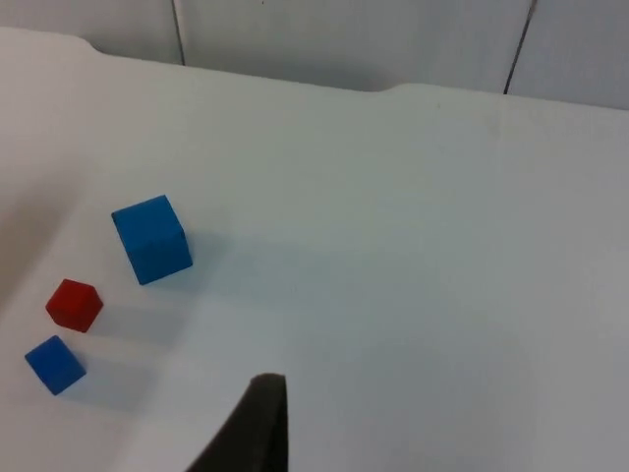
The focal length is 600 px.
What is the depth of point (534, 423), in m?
0.47
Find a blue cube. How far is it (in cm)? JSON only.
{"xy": [152, 239], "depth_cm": 50.4}
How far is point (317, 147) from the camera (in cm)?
65.1
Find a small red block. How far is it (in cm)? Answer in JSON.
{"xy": [75, 304], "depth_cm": 48.8}
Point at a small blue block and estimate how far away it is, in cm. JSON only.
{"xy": [54, 365], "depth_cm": 45.8}
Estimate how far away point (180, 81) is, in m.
0.71
